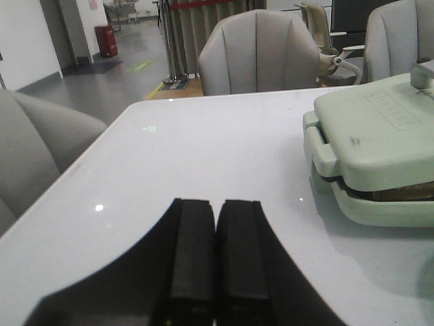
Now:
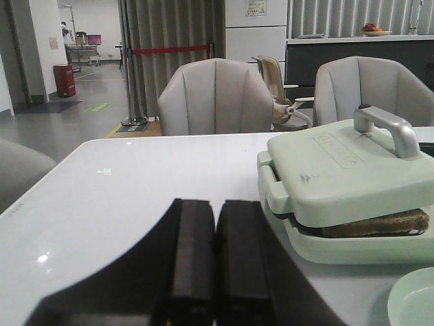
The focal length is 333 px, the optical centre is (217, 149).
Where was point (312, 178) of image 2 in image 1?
[363, 141]
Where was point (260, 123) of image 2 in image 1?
[305, 78]
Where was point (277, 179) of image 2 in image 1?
[325, 141]
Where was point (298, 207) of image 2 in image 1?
[347, 171]
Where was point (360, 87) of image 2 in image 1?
[417, 32]
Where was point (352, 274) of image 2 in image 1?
[402, 237]
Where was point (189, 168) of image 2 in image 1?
[232, 129]
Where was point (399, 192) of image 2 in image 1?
out of view
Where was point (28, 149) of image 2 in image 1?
[80, 114]
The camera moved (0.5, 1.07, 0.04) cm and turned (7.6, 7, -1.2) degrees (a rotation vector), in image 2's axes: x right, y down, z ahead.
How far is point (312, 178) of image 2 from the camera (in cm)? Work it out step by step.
Match in image 1: (363, 141)
Lens distortion: small
Corrected for the turn = (363, 141) rotated by (-7.6, -7, 1.2) degrees = (317, 187)
Disparity in y = 187 - 178 = 9 px, too small to triangulate
Depth ≈ 39.4 cm
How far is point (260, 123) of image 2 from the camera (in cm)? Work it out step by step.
Match in image 1: (305, 78)
Lens distortion: small
Corrected for the turn = (305, 78) rotated by (-7.6, -7, 1.2) degrees = (262, 126)
Disparity in y = 126 - 123 = 3 px, too small to triangulate
Depth ≈ 120.7 cm
